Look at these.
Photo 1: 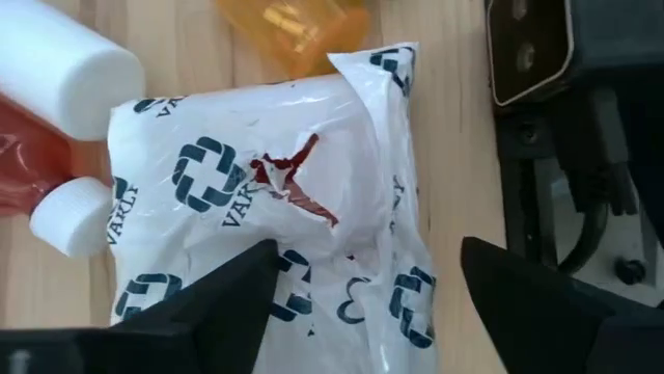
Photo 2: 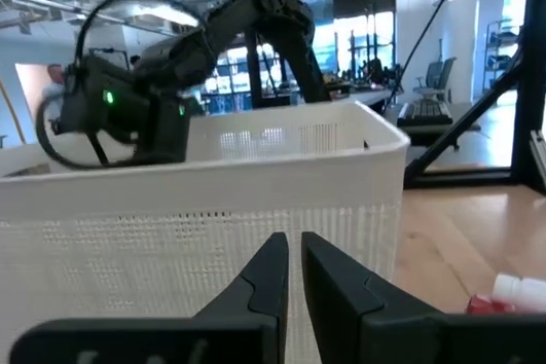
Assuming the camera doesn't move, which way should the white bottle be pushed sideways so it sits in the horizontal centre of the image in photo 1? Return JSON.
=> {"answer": "right"}
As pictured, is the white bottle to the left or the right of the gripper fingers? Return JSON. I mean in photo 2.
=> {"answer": "right"}
